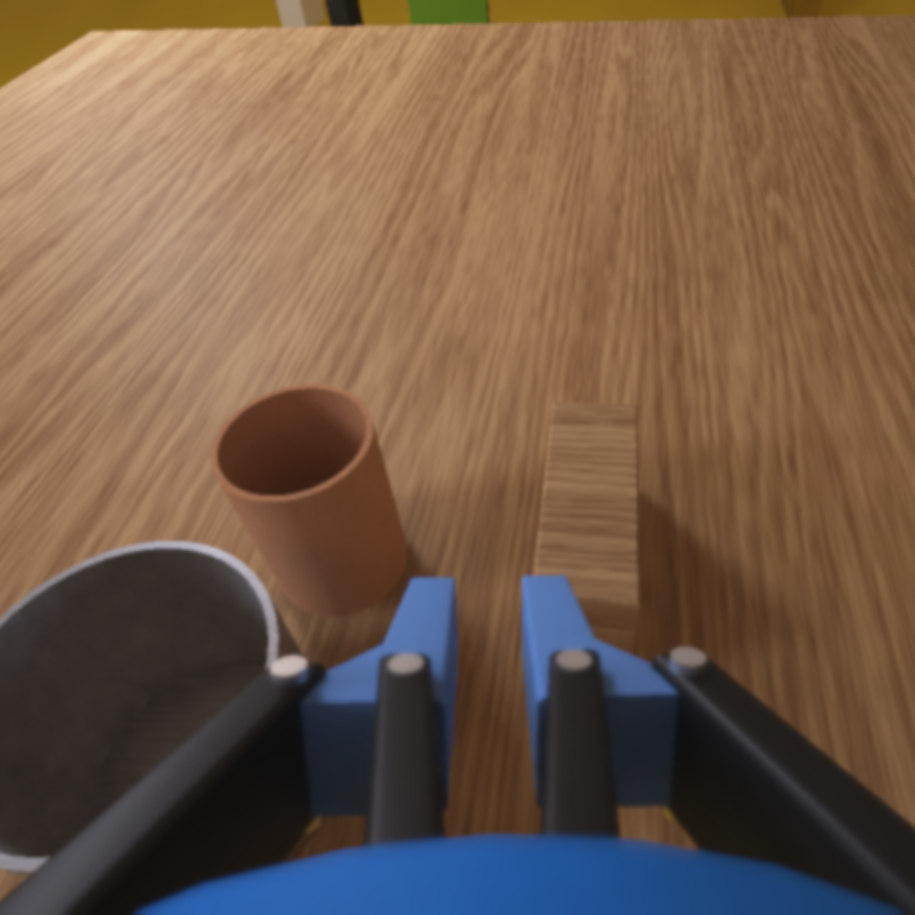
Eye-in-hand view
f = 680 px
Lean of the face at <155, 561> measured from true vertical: 1°
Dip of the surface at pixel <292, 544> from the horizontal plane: 89°
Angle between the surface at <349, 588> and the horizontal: 89°
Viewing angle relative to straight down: 43°
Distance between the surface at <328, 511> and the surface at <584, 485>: 0.09 m
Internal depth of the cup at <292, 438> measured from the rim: 0.07 m
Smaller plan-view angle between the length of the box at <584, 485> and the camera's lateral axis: 80°
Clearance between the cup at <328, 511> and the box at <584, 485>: 0.06 m
